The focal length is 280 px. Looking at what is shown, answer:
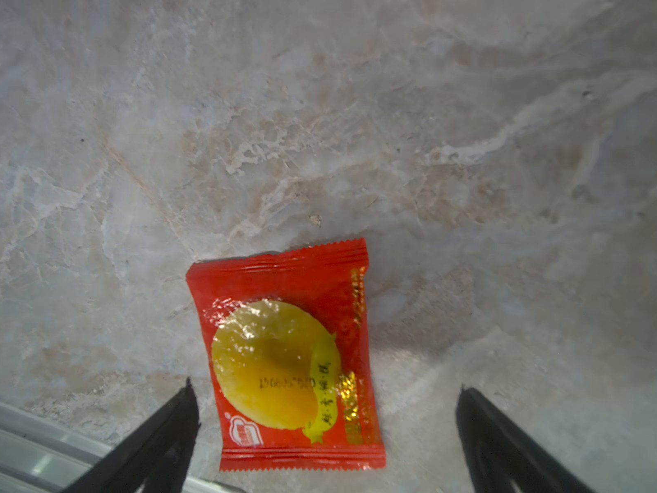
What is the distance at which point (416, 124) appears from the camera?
4.70 inches

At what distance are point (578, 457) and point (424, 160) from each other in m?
0.153

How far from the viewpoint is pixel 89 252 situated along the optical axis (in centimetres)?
14.5

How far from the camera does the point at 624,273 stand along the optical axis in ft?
0.392

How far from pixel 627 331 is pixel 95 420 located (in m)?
0.277

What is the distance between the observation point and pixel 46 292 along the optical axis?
0.151m

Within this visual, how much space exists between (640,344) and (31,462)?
1.112ft

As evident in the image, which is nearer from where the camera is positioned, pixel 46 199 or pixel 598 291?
pixel 598 291

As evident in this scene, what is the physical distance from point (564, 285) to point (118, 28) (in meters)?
0.229

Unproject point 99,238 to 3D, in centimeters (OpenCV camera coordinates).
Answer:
(-11.8, -0.4, 14.3)

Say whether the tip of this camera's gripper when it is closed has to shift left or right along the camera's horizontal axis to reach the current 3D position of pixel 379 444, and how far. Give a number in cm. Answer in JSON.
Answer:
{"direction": "right", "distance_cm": 2.6}

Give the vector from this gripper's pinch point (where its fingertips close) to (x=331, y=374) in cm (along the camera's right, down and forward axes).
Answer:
(0.2, 0.3, 2.8)

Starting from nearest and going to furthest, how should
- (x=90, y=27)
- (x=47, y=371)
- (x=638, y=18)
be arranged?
(x=638, y=18), (x=90, y=27), (x=47, y=371)

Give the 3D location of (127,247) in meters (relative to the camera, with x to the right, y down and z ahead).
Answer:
(-0.103, 0.000, 0.142)

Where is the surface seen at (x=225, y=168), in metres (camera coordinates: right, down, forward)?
(-0.049, -0.034, 0.131)

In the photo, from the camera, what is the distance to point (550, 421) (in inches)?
5.21

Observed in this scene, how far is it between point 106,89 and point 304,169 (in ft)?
0.331

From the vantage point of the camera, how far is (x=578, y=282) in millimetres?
122

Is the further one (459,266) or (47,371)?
(47,371)

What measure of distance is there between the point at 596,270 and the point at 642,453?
87 mm

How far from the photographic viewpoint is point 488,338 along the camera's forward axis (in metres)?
0.130

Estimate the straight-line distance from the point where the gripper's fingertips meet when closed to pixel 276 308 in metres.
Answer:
0.043

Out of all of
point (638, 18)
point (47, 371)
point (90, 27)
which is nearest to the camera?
point (638, 18)

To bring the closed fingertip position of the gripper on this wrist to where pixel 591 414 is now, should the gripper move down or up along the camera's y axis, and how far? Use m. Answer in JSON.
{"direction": "down", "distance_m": 0.023}

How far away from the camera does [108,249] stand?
143 millimetres

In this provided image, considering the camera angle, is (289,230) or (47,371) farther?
(47,371)

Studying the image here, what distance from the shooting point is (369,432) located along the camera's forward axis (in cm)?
13.1
